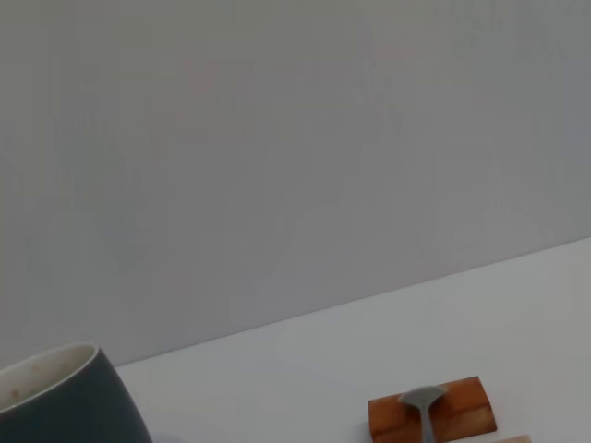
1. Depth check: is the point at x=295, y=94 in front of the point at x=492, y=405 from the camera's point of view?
no
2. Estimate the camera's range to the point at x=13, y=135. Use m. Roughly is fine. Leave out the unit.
0.48
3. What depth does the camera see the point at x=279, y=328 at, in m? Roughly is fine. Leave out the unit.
0.50
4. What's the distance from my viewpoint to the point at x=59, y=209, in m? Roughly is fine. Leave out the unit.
0.49
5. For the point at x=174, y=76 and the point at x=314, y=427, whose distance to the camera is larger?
point at x=174, y=76
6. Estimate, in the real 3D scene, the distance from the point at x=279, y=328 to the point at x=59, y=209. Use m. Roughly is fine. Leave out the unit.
0.22
